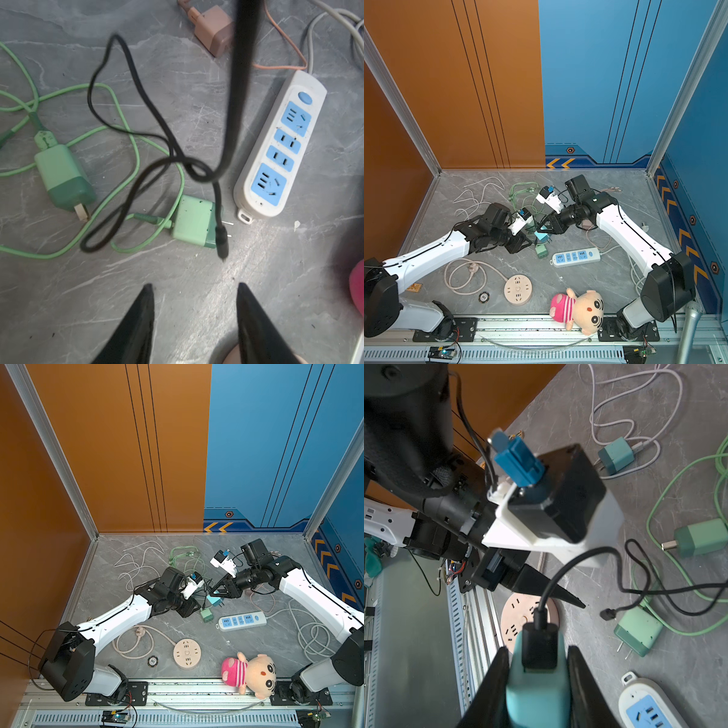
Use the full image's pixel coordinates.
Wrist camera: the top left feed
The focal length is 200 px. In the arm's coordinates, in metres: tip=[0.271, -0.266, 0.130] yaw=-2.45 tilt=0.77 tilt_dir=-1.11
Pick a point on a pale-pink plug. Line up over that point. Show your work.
Pale-pink plug: pixel (214, 29)
Going straight down, the gripper lands at: (172, 265)
Gap right in the image ≈ 0.042 m
Gap up in the image ≈ 0.257 m
Image right, in the arm's axes = (cos(yaw), sin(yaw)) = (cos(-2.45), sin(-2.45)) = (-0.770, -0.638)
Image up, in the arm's axes = (-sin(yaw), cos(yaw)) = (0.638, -0.770)
Move = gap right × image right + gap up × image up = 0.042 × (-0.770, -0.638) + 0.257 × (0.638, -0.770) = (0.132, -0.225) m
Target = tip + move = (0.271, -0.266) + (0.132, -0.225) = (0.403, -0.491) m
Distance to move = √(0.132² + (-0.225)²) = 0.261 m
Lined up before moving (within 0.02 m)? 0.261 ≥ 0.02, so no
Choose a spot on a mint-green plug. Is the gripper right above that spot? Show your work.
Mint-green plug: pixel (194, 220)
Going straight down, the gripper lands at: (172, 265)
Gap right in the image ≈ 0.017 m
Gap up in the image ≈ 0.039 m
Image right, in the arm's axes = (cos(yaw), sin(yaw)) = (cos(-2.45), sin(-2.45)) = (-0.770, -0.638)
Image up, in the arm's axes = (-sin(yaw), cos(yaw)) = (0.638, -0.770)
Move = gap right × image right + gap up × image up = 0.017 × (-0.770, -0.638) + 0.039 × (0.638, -0.770) = (0.012, -0.041) m
Target = tip + move = (0.271, -0.266) + (0.012, -0.041) = (0.283, -0.307) m
Distance to move = √(0.012² + (-0.041)²) = 0.043 m
Lined up (within 0.02 m)? 0.043 ≥ 0.02, so no
